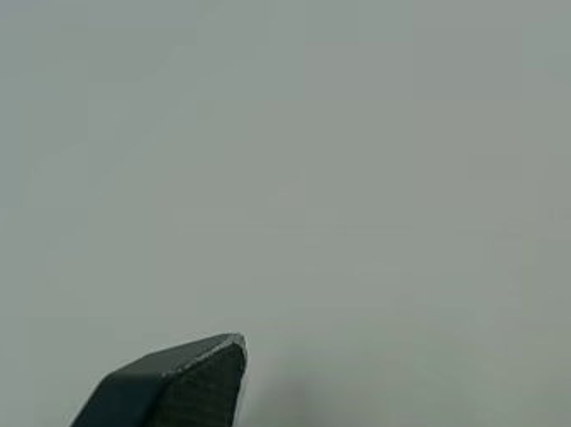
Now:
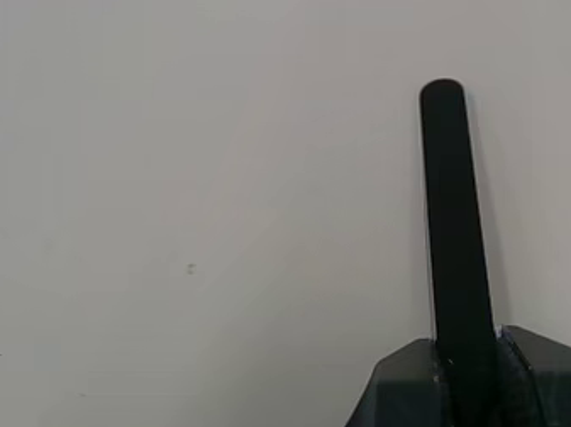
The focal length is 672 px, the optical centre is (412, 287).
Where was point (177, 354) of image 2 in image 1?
out of view
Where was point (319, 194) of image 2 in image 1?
out of view
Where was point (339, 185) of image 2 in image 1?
out of view
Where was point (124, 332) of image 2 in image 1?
[559, 111]
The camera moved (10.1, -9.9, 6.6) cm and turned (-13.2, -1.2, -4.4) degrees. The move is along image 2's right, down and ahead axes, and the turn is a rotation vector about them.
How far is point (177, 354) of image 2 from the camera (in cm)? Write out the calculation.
Same point in image 1: out of view, so can't triangulate
Depth ≈ 11.0 cm
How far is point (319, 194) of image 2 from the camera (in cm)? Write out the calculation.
Same point in image 1: out of view, so can't triangulate
Depth ≈ 12.8 cm
